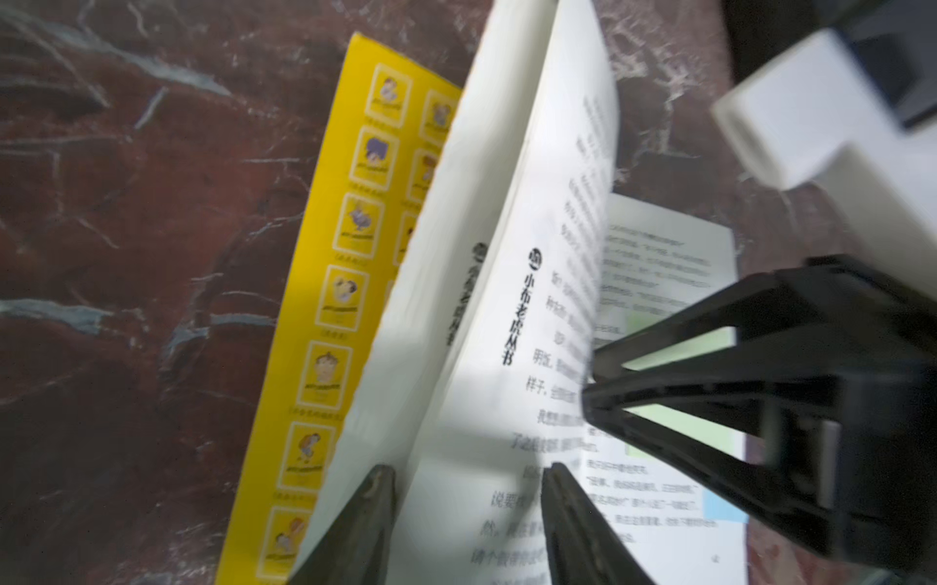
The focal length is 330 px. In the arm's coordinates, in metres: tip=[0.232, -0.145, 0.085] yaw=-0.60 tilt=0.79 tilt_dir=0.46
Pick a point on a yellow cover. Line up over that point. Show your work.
Yellow cover: pixel (395, 102)
Where the gripper would land: (467, 476)
Offset right in the image ≈ -0.015 m
Offset up in the image ≈ 0.149 m
Image right, in the arm's axes = (cos(yaw), sin(yaw)) = (cos(-0.60), sin(-0.60)) = (0.825, -0.565)
Image up, in the arm's axes = (-sin(yaw), cos(yaw)) = (0.565, 0.825)
Move = offset right × image right + offset up × image up = -0.015 × (0.825, -0.565) + 0.149 × (0.565, 0.825) = (0.072, 0.131) m
New position = tip + move = (0.232, -0.145) + (0.072, 0.131) = (0.304, -0.014) m
Distance to move = √(0.072² + 0.131²) = 0.149 m
Lined up before moving (within 0.02 m)? 0.149 ≥ 0.02, so no
